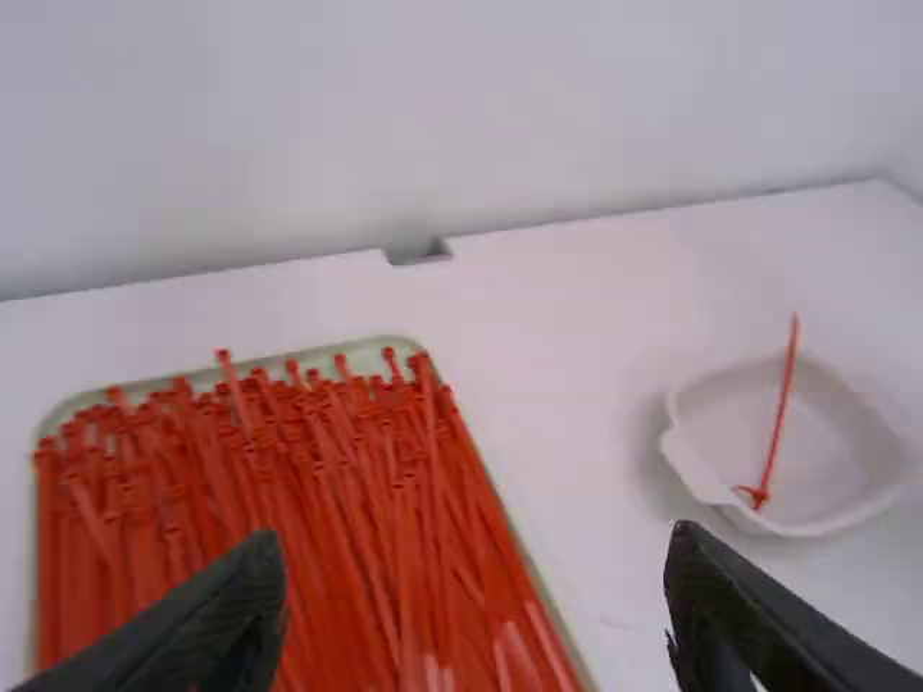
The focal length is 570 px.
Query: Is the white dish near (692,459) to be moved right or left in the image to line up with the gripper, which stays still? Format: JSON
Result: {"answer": "left"}
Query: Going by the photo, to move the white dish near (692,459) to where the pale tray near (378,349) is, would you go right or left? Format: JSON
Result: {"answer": "left"}
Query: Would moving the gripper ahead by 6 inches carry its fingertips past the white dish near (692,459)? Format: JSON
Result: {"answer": false}
